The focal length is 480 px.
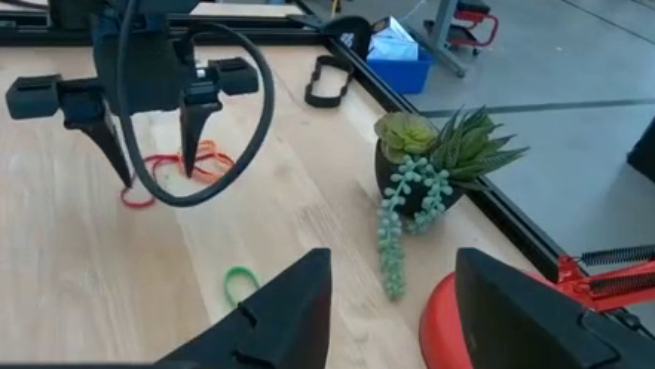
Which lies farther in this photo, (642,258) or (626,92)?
(626,92)

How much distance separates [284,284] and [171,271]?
0.315m

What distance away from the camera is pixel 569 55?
355.4cm

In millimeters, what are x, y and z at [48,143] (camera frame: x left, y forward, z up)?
(269, 473, 39)

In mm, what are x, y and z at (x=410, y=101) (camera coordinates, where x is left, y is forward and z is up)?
(-443, 2541, 437)

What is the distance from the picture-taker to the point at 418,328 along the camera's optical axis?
369 millimetres

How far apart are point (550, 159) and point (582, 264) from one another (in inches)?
86.68

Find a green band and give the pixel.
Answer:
[241,280]

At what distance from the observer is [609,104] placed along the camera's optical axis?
2.954 metres

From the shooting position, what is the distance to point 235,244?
40.6cm

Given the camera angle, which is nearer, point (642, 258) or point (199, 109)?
point (642, 258)

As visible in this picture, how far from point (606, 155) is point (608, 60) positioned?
1.612 m

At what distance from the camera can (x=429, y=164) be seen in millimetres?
427

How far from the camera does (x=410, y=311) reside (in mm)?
380

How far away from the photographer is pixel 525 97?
281.8cm

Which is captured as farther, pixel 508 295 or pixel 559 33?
pixel 559 33

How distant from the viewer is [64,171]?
1.458 ft

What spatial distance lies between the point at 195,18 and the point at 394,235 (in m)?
0.503
